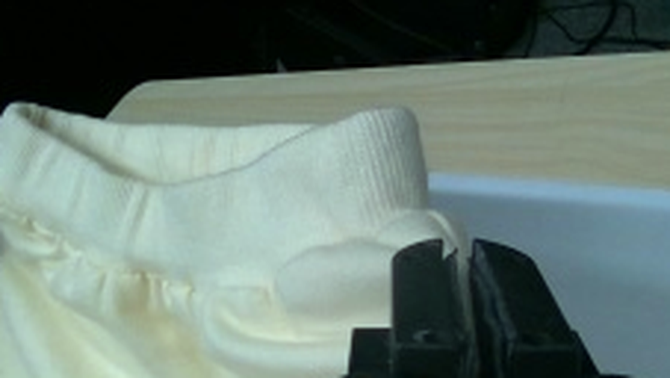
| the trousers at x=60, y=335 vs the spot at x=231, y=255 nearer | The spot at x=231, y=255. |
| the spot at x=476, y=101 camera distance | 34.4 cm. |
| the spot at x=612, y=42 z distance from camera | 129.6 cm. |
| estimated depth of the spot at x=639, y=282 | 20.4 cm. |
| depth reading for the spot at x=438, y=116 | 35.4 cm. |
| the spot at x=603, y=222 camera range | 22.7 cm. |
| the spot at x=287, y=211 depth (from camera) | 17.3 cm. |
